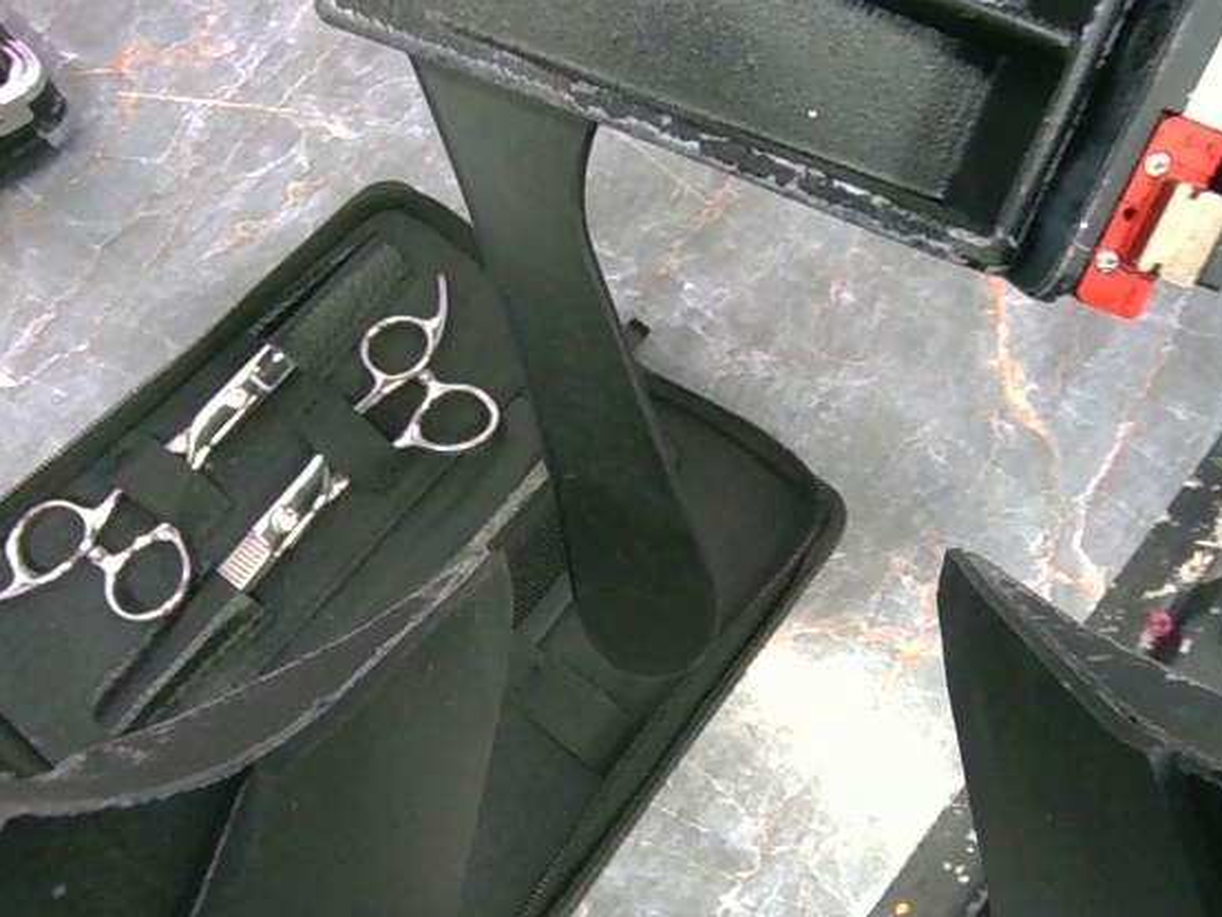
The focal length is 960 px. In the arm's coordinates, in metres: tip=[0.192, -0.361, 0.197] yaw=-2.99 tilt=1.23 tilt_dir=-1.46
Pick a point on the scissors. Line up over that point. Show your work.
Scissors: at (321, 485)
Spot straight below the gripper: (725, 579)
Offset right in the picture ~ -0.111 m
Offset up in the picture ~ 0.064 m
Picture right, in the arm's axes = (cos(yaw), sin(yaw)) = (cos(-2.99), sin(-2.99)) = (-0.989, -0.151)
Picture up, in the arm's axes = (-sin(yaw), cos(yaw)) = (0.151, -0.989)
Move = offset right * picture right + offset up * picture up = -0.111 * (-0.989, -0.151) + 0.064 * (0.151, -0.989) = (0.119, -0.047) m
Target = tip + move = (0.192, -0.361) + (0.119, -0.047) = (0.311, -0.408) m
Length of the move = sqrt(0.119**2 + (-0.047)**2) = 0.128 m
Lined up already (within 0.02 m)? 0.128 >= 0.02, so no
